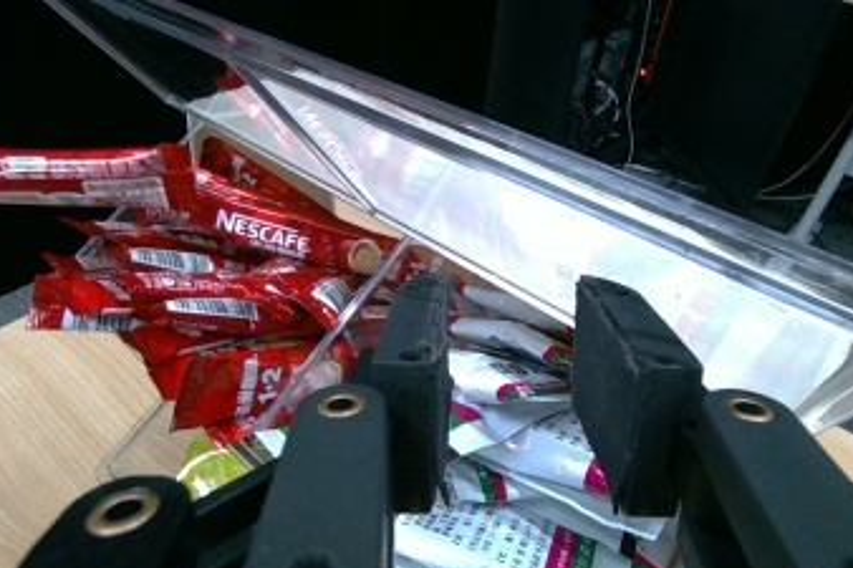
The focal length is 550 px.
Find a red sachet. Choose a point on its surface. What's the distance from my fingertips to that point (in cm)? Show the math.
Where the fingertips would meet: pixel (511, 334), depth ≈ 11.2 cm
Red sachet: pixel (124, 177), depth ≈ 19.6 cm
Ahead = object depth - fingertip depth = 19.6 - 11.2 = 8.4 cm
Right of the fingertips ≈ -13.2 cm
Down from the fingertips ≈ -5.1 cm
Distance = √(ahead² + right² + down²) = √(8.4² + (-13.2)² + (-5.1)²) = 16.5 cm
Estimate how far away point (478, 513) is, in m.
0.17
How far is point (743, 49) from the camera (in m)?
1.49
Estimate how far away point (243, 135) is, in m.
0.22
